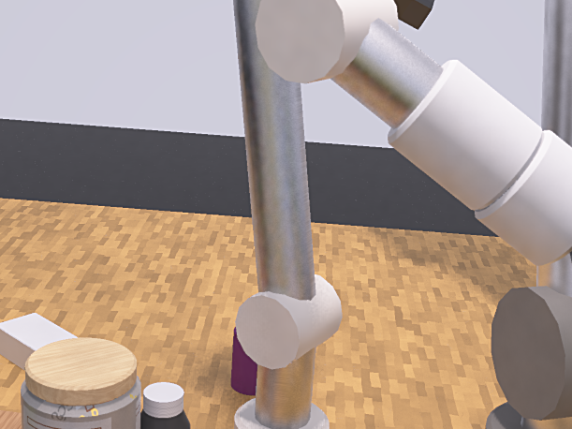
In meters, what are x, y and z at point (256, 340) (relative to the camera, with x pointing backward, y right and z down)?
(-0.740, -0.024, 0.100)

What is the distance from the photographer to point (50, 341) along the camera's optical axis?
35.46 inches

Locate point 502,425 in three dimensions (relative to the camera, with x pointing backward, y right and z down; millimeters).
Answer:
(-801, 185, 181)

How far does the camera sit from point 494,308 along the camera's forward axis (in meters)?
1.131

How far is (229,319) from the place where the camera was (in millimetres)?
1047

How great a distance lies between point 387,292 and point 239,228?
0.929 ft

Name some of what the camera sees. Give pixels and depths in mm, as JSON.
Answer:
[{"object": "jar", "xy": [80, 419], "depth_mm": 612}]

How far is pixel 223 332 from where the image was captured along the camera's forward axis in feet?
3.327

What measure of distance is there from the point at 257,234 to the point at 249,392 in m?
0.220

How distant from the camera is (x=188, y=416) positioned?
0.845m

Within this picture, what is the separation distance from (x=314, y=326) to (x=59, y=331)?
31.3 centimetres

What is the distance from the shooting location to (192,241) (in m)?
1.281

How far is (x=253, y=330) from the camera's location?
740 mm

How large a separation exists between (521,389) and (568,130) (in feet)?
0.693

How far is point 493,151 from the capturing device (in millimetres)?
538
